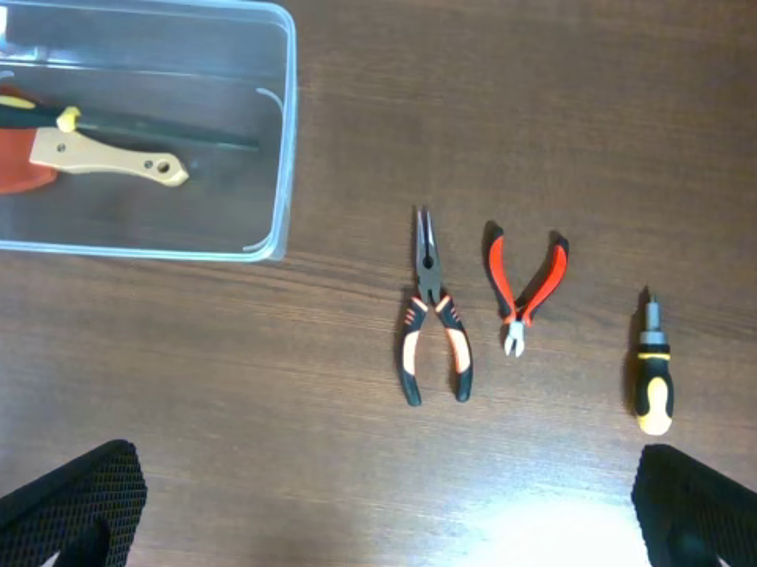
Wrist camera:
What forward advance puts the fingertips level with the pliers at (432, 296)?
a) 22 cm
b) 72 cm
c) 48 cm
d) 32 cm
d) 32 cm
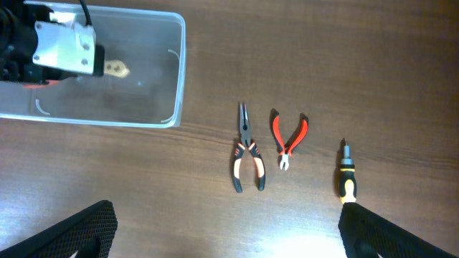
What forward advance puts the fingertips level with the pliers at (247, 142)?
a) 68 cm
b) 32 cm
b) 32 cm
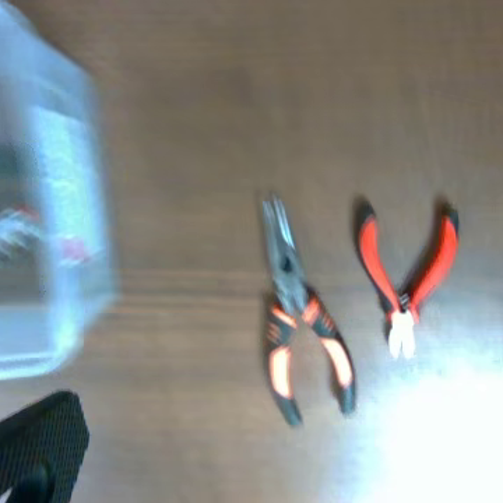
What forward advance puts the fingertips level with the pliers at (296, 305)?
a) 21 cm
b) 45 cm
a) 21 cm
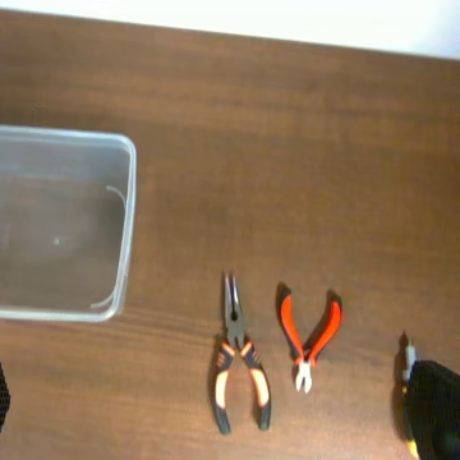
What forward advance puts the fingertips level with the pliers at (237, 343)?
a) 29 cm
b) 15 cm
a) 29 cm
